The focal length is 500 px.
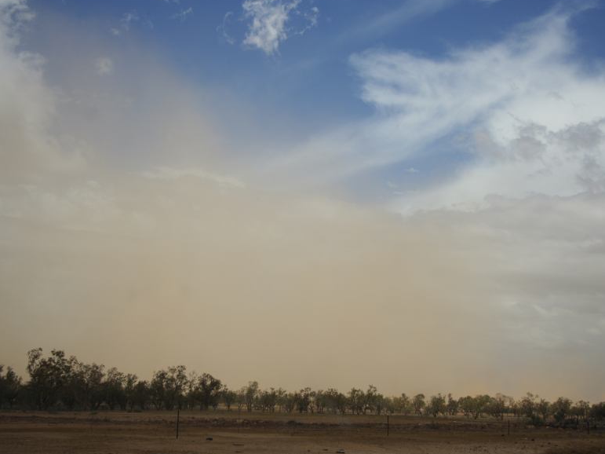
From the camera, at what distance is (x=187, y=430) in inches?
2297

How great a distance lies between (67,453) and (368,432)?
43736 mm

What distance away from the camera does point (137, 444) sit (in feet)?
130

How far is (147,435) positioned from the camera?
49.4m

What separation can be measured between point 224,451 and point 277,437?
1681cm

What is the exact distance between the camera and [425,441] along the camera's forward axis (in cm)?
5327

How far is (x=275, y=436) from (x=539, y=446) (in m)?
26.9

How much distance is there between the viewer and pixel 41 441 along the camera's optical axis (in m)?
39.2

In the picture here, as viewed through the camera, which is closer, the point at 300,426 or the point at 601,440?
the point at 601,440

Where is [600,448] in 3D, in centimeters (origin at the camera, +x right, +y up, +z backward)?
(2943, -2202, -4905)

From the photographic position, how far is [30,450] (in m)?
33.0

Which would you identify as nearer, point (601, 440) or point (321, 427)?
point (601, 440)

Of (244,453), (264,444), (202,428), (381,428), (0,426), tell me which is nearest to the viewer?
(244,453)

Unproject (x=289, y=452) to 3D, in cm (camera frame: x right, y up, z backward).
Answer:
(-98, -1702, -3769)

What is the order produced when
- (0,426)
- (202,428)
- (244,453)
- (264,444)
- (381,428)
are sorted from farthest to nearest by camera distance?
(381,428)
(202,428)
(0,426)
(264,444)
(244,453)

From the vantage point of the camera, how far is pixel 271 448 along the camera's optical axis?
40.3 m

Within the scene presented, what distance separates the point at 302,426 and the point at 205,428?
771 inches

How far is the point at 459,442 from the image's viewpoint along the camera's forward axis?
53.2m

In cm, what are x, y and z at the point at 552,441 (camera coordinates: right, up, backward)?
(2908, -2509, -5785)

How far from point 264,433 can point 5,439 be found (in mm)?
27564

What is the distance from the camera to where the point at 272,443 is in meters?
45.7

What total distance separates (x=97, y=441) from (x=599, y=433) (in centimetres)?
7287

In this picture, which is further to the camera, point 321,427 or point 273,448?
point 321,427
